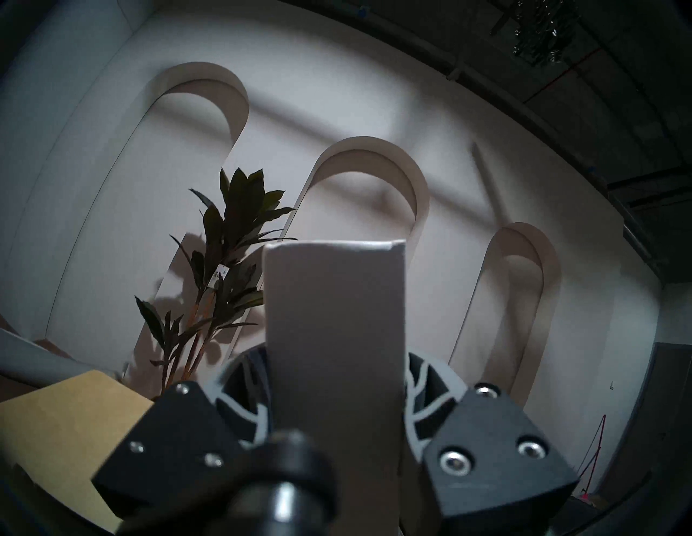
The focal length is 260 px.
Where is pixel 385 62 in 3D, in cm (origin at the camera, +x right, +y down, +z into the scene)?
(33.1, -148.1, 174.6)

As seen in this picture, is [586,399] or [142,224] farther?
[586,399]

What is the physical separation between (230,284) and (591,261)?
111.36 inches

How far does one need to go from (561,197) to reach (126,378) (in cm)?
336.4

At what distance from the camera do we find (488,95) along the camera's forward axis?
1894 millimetres

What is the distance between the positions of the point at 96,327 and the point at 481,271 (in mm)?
2721

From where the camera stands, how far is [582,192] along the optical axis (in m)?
1.996

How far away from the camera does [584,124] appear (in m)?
2.879

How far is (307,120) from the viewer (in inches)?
63.11

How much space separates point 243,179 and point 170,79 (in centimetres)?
122.6

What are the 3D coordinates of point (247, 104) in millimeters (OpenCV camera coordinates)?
(-647, -1128, 1721)

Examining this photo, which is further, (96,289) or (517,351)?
(517,351)

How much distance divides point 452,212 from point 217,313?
157.1 cm

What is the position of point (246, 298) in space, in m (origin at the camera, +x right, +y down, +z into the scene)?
(-0.506, 0.174, 1.404)

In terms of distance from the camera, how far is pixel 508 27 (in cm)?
222.6

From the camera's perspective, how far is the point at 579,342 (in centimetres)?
184.2

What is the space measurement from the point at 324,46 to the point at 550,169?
2038mm

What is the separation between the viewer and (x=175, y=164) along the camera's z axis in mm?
1609

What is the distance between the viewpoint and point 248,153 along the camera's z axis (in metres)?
1.520

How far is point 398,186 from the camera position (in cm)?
188.3

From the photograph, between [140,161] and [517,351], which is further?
[517,351]
